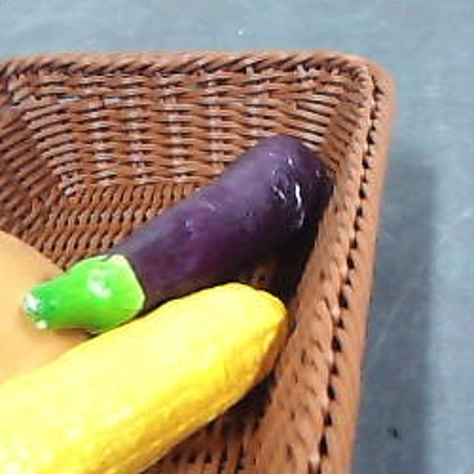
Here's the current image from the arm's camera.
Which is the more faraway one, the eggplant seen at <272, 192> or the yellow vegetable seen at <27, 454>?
the eggplant
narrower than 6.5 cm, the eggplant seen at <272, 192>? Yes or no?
yes
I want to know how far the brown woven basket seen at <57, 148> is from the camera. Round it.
40 cm
